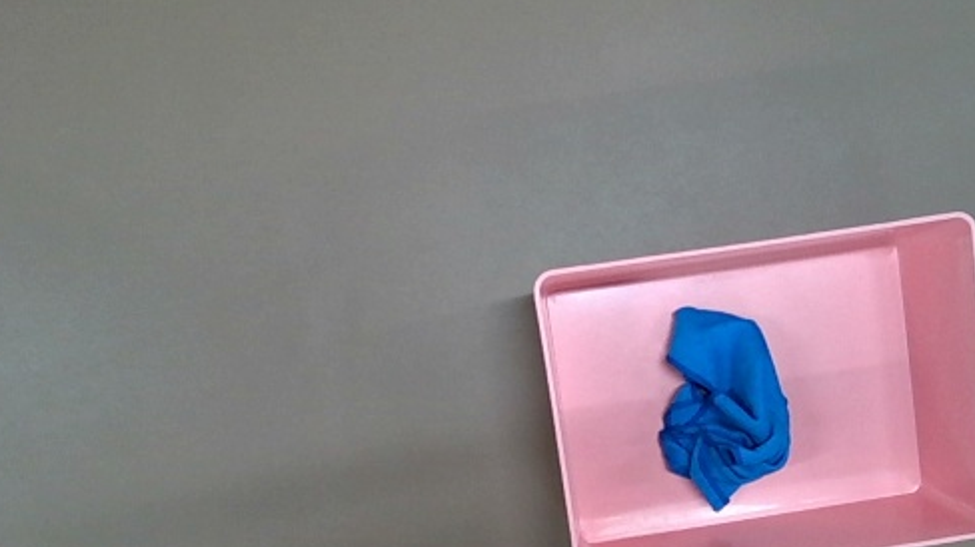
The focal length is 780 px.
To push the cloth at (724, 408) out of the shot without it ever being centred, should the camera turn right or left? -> Left
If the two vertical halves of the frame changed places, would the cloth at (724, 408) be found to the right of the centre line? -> No
